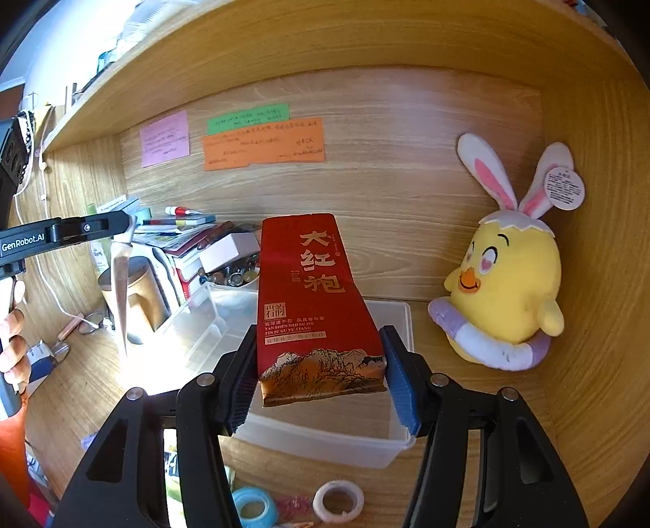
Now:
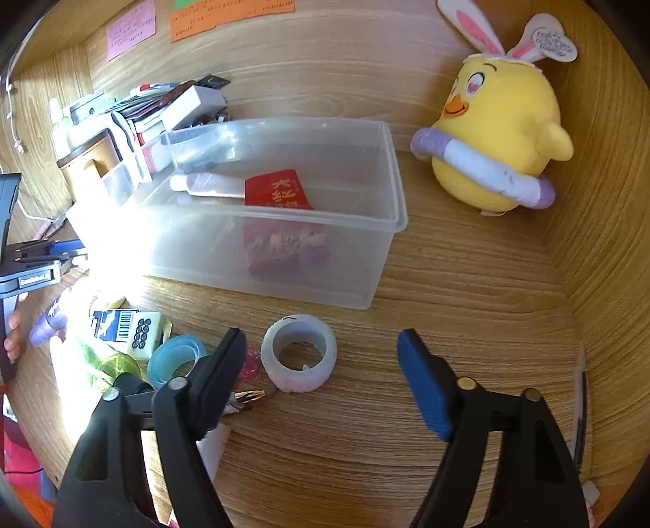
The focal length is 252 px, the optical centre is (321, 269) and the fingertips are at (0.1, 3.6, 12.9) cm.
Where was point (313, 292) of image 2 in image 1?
[346, 461]
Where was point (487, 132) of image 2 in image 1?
[494, 312]
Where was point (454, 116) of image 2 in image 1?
[467, 292]
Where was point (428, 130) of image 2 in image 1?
[444, 304]
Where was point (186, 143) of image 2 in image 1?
[226, 295]
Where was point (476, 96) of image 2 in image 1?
[488, 275]
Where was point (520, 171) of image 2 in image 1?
[517, 342]
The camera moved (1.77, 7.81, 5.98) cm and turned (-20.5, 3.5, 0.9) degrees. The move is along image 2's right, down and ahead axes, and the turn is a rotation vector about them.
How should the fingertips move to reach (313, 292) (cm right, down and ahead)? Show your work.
Same point in image 1: (346, 461)
Lens distortion: too large to triangulate
Depth ≈ 15.2 cm
Right of the camera = (x − centre x) × depth ÷ focal length = (313 − 321) × 15.2 ÷ 252 = -0.5 cm
Down from the camera = (y − centre y) × depth ÷ focal length = (292 − 269) × 15.2 ÷ 252 = 1.4 cm
From the fingertips = (right, down, depth) − fingertips = (-0.5, 1.4, 15.2) − (0.1, 3.6, 12.9) = (-0.6, -2.2, 2.3) cm
Would the fingertips close on that exact spot? no
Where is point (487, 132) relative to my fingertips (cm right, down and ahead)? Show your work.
Same point in image 1: (494, 312)
Lens distortion: too large to triangulate
Depth ≈ 15.0 cm
Right of the camera ≈ 13.6 cm
Down from the camera ≈ -11.2 cm
From the fingertips = (right, down, depth) − fingertips = (13.6, -11.2, 15.0) − (0.1, 3.6, 12.9) = (13.5, -14.8, 2.1) cm
Would the fingertips close on that exact spot? no
